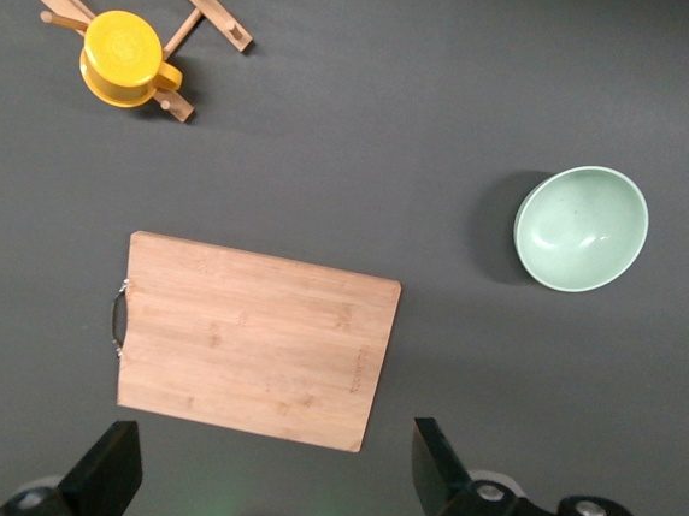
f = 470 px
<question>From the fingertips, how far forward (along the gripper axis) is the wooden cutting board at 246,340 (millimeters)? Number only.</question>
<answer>422</answer>
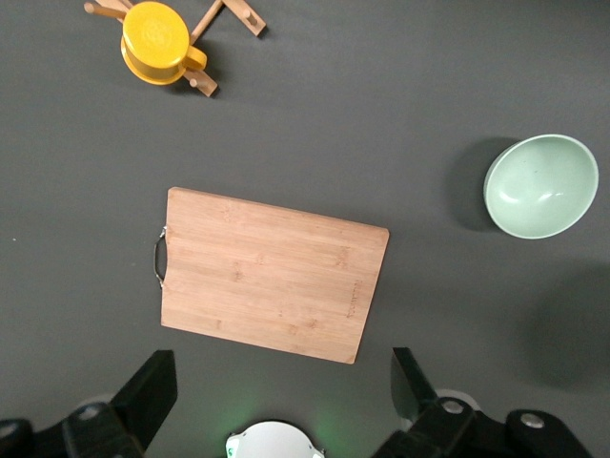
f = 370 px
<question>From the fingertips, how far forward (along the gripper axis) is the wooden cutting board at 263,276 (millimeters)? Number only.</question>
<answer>411</answer>
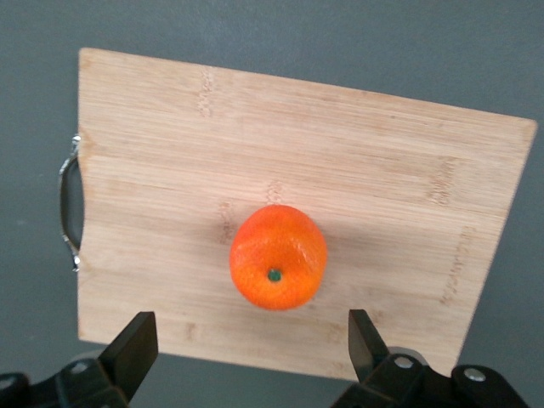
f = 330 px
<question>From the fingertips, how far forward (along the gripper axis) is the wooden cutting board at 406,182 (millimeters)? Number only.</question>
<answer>90</answer>
